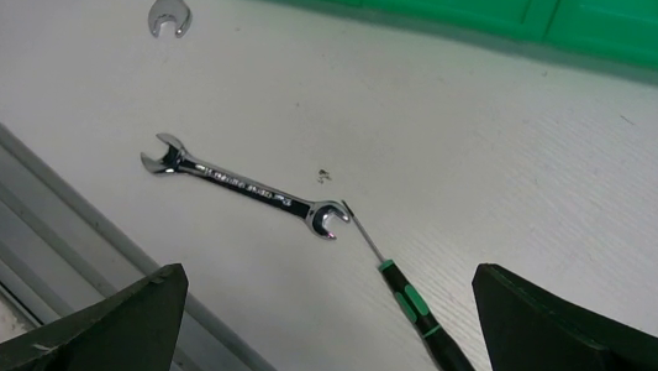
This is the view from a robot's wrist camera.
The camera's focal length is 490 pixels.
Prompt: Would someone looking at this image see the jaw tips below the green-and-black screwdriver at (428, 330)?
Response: No.

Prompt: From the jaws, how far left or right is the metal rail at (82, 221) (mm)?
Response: Looks like 170 millimetres left.

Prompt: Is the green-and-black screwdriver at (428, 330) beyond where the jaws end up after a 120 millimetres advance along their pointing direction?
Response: No

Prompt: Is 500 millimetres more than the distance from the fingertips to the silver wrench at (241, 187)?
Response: Yes

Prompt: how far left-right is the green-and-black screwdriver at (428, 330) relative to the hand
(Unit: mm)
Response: Something like 59 millimetres right.

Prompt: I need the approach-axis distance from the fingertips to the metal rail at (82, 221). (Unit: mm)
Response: Close to 129 millimetres.

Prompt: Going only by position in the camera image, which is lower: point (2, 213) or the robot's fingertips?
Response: In the camera image, the robot's fingertips appear lower than point (2, 213).

